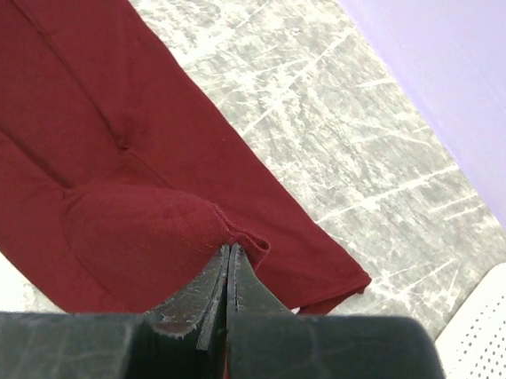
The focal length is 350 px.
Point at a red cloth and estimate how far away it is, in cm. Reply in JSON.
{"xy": [98, 168], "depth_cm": 35.3}
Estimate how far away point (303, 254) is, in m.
0.379
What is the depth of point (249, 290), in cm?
9.5
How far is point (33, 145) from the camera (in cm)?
34.1
